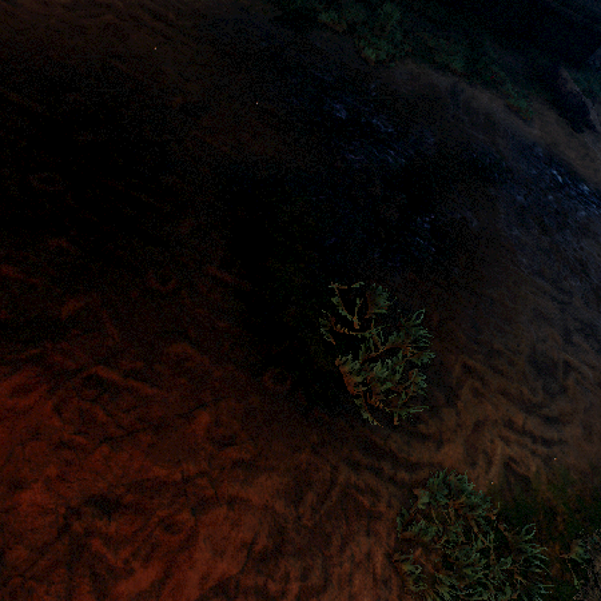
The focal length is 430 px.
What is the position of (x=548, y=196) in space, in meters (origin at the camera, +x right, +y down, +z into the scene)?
(3.67, -1.54, 6.26)

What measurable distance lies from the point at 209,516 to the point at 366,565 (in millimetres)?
933

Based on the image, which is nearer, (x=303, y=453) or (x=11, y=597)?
(x=11, y=597)

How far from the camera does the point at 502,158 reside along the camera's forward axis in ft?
20.6

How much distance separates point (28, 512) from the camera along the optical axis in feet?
6.32

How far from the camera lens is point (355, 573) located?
2.38 metres

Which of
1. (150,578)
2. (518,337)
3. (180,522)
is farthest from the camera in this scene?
(518,337)

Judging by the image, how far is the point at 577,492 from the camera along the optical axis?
335 cm

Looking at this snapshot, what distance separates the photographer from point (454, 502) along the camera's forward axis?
112 inches

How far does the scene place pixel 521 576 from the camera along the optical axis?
9.13 ft

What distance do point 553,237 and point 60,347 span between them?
19.1 ft

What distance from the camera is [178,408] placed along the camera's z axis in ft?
7.92

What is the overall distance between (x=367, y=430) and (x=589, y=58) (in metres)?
16.7

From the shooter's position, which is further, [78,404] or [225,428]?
[225,428]

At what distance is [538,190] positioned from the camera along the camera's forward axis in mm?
6220

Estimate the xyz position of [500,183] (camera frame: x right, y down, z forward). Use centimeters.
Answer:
(272, -160, 575)

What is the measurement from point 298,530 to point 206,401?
857mm

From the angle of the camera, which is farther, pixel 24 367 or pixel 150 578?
pixel 24 367

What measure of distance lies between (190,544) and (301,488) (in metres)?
0.67

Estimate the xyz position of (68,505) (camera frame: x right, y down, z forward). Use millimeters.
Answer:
(-1051, 924, 1986)

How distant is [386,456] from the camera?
285cm

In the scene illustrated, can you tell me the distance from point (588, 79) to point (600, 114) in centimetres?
293

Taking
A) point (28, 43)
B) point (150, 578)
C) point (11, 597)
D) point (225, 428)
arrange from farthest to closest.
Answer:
point (28, 43), point (225, 428), point (150, 578), point (11, 597)
